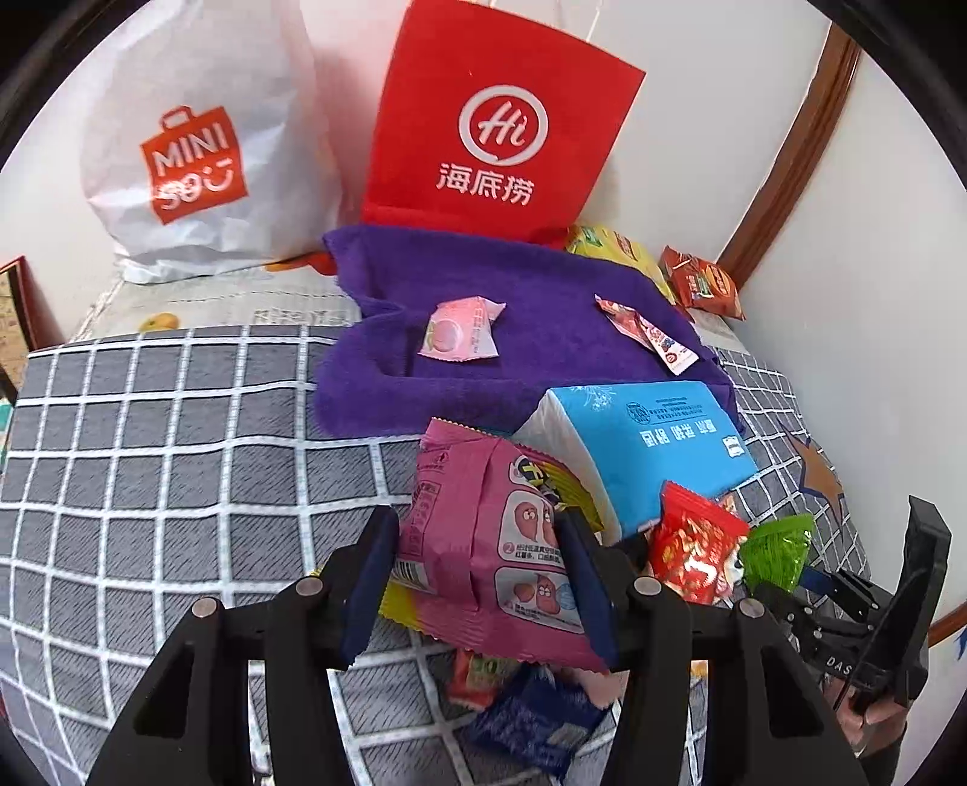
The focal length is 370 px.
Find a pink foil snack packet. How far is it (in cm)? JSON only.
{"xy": [458, 328], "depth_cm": 25.2}
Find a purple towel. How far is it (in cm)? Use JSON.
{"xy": [552, 334], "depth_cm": 31.5}
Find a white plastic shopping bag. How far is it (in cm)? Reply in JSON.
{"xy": [210, 167], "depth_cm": 17.8}
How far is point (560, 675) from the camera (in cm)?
12.2
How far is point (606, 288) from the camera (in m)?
0.399
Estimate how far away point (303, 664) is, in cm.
4.9
